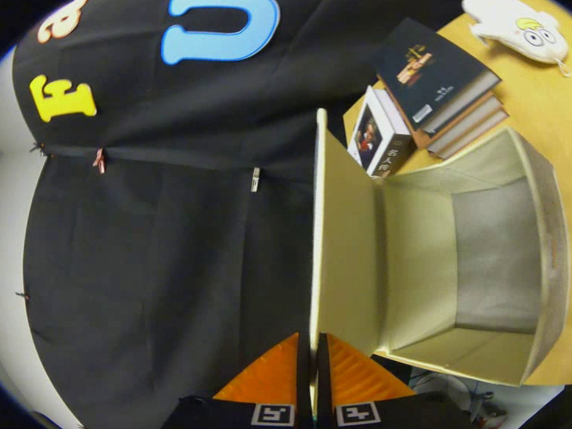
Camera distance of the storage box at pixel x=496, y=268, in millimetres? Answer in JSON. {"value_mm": 258}
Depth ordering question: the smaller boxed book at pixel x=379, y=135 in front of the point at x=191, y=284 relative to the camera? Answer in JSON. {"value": true}
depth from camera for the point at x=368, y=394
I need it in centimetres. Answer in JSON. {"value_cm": 6.8}
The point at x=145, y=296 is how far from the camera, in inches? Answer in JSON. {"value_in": 31.7}
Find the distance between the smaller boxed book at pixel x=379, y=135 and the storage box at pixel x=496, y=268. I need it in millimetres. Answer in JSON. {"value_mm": 365}
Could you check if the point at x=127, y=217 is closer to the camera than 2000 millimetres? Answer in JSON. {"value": true}
